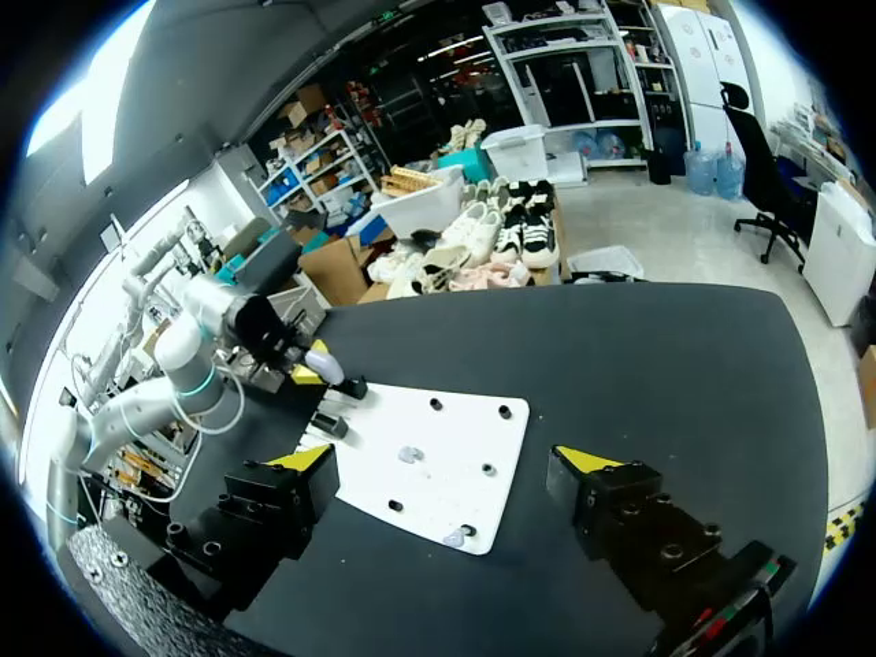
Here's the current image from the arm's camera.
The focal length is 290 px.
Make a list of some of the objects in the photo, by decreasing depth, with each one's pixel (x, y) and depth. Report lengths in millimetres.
- cardboard box: [325, 184], 3310 mm
- cardboard box: [320, 160], 2936 mm
- cardboard box: [334, 267], 1616 mm
- teal storage box: [474, 160], 1211 mm
- white plastic bin: [434, 207], 1141 mm
- white plastic bin: [518, 153], 1084 mm
- white sneaker: [456, 234], 958 mm
- white sneaker: [481, 241], 923 mm
- black and white sneaker: [508, 248], 847 mm
- black and white sneaker: [539, 251], 776 mm
- white board: [438, 467], 270 mm

